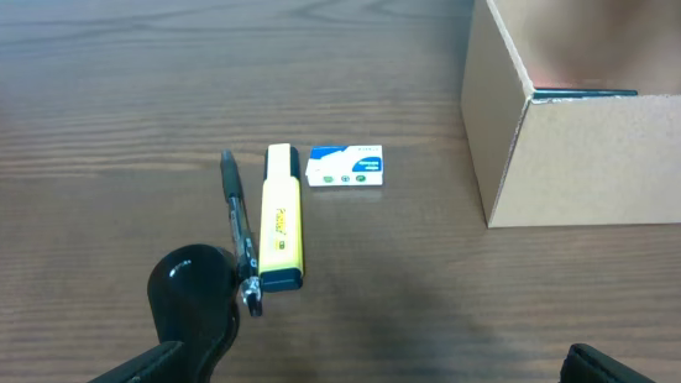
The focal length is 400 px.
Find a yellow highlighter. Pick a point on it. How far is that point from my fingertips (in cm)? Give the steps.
Where the fingertips would meet: at (369, 364), depth ≈ 9.5 cm
Yellow highlighter: at (279, 224), depth ≈ 24.9 cm
Ahead = object depth − fingertip depth = 24.9 − 9.5 = 15.4 cm
Right of the fingertips ≈ -5.7 cm
Down from the fingertips ≈ -3.3 cm
Straight-line distance = √(ahead² + right² + down²) = √(15.4² + (-5.7)² + (-3.3)²) = 16.7 cm
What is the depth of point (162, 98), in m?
0.36
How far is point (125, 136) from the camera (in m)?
0.33
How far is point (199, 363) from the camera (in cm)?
20.2
